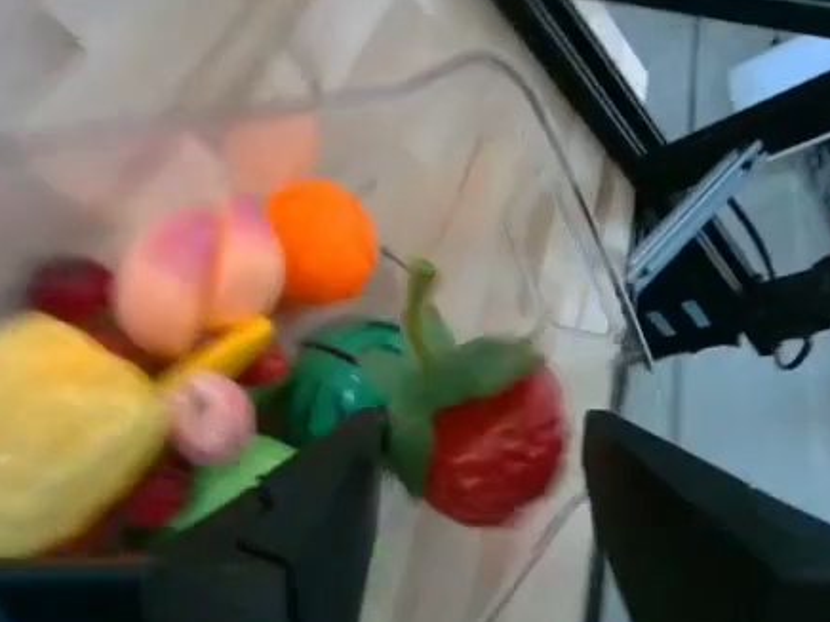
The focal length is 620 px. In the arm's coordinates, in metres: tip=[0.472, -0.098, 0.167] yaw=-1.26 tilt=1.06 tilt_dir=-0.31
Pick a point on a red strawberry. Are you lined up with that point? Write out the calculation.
Red strawberry: at (497, 442)
Spot straight below the gripper: (484, 435)
Offset right in the picture: about -0.004 m
Offset up in the picture: about -0.004 m
Picture right, in the arm's axes = (cos(yaw), sin(yaw)) = (cos(-1.26), sin(-1.26)) = (0.306, -0.952)
Picture up, in the arm's axes = (-sin(yaw), cos(yaw)) = (0.952, 0.306)
Move = offset right * picture right + offset up * picture up = -0.004 * (0.306, -0.952) + (-0.004) * (0.952, 0.306) = (-0.005, 0.003) m
Target = tip + move = (0.472, -0.098) + (-0.005, 0.003) = (0.467, -0.095) m
Length of the move = sqrt((-0.005)^2 + 0.003^2) = 0.006 m
Lined up (within 0.02 m)? 0.006 < 0.02, so yes
